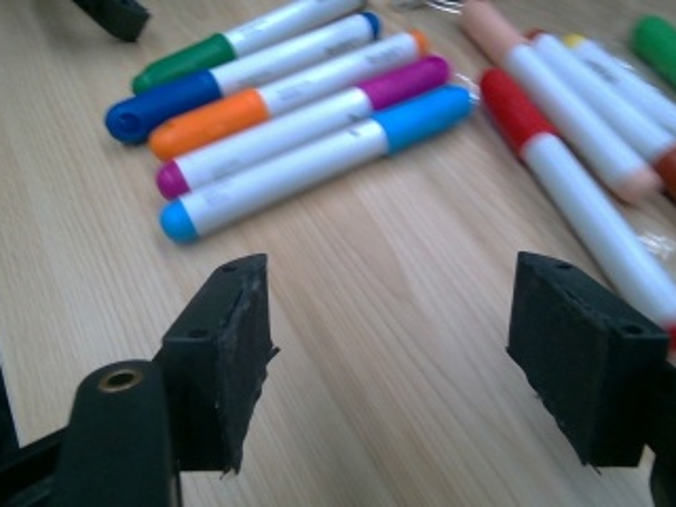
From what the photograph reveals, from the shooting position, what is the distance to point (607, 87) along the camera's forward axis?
7.53 inches

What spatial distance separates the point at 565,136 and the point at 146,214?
0.17 metres

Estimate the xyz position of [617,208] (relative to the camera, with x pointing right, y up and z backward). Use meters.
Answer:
(0.111, 0.018, -0.178)

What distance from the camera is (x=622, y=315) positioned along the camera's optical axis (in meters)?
0.07

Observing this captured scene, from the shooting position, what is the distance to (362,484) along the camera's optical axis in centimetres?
12.7

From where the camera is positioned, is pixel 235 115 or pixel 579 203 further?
pixel 235 115

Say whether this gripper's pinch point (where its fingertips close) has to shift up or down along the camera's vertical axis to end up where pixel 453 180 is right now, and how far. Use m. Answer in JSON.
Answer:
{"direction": "up", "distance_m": 0.036}

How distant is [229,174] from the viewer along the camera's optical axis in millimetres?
170

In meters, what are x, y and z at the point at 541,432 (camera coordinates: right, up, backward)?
(0.061, -0.053, -0.134)

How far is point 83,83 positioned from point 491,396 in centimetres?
21.8

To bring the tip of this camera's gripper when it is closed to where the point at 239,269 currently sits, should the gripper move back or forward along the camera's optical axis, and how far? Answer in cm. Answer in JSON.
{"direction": "back", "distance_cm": 2.0}

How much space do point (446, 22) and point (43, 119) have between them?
0.20 metres

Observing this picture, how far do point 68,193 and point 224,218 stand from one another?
2.61 inches

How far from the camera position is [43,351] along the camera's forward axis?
146mm

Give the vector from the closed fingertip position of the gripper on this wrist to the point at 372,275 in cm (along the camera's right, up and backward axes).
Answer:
(0.0, -0.1, -4.9)

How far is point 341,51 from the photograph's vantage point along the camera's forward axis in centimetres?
21.6

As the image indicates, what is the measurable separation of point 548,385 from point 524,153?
0.12 metres

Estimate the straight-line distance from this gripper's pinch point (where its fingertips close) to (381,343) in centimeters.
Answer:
4.3

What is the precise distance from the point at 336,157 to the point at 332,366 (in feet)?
0.26

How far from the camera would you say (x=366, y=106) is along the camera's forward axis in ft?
0.62

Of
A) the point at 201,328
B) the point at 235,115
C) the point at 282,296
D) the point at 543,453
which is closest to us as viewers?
the point at 201,328

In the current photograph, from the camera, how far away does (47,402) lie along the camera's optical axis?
0.452ft

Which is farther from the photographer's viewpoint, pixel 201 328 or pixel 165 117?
pixel 165 117

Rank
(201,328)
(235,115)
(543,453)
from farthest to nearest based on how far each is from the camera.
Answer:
(235,115) → (543,453) → (201,328)

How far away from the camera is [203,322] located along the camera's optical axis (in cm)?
7.3

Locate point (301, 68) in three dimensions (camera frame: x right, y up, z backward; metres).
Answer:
(-0.017, 0.084, -0.209)
